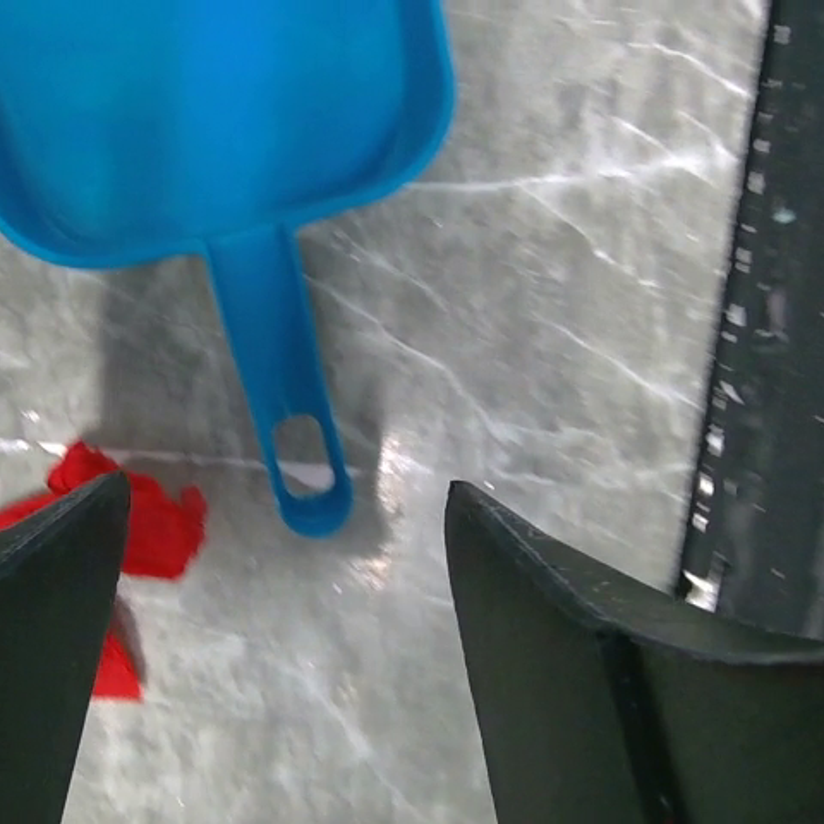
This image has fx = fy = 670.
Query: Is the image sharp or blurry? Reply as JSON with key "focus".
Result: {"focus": "blurry"}
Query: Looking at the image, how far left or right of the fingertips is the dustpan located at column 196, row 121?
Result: Left: 2.6 centimetres.
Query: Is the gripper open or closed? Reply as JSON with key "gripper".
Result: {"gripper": "open"}
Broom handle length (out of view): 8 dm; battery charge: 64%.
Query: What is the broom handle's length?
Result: 8 dm
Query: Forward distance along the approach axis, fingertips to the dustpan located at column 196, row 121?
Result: 8.8 centimetres.
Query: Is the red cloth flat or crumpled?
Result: The red cloth is crumpled.
